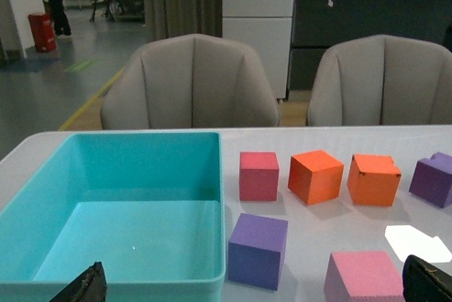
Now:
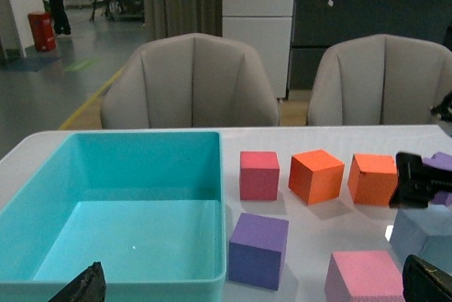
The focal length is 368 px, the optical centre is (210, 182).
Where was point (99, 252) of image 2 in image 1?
[99, 253]
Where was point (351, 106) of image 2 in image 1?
[351, 106]
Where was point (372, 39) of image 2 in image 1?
[372, 40]
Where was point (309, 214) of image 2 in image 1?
[308, 214]
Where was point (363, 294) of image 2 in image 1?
[362, 294]
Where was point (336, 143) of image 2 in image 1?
[335, 144]
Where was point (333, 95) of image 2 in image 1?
[332, 96]
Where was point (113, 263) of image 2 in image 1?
[113, 264]
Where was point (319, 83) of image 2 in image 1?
[319, 83]
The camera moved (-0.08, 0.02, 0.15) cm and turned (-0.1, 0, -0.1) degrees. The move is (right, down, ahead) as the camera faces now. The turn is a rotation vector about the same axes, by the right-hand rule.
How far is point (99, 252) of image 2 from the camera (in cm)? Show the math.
Match in image 1: (99, 253)
Lens distortion: small
Without the rotation = (99, 253) rotated by (0.1, 0, 0.1) degrees = (99, 252)
Disparity in x = 99 - 99 = 0 px, too small to triangulate
Estimated depth: about 47.7 cm
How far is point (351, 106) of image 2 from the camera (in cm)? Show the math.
Match in image 1: (351, 106)
Lens distortion: small
Without the rotation = (351, 106) rotated by (0.1, 0, 0.1) degrees = (351, 106)
Disparity in x = 351 - 351 = 0 px, too small to triangulate
Estimated depth: about 100.5 cm
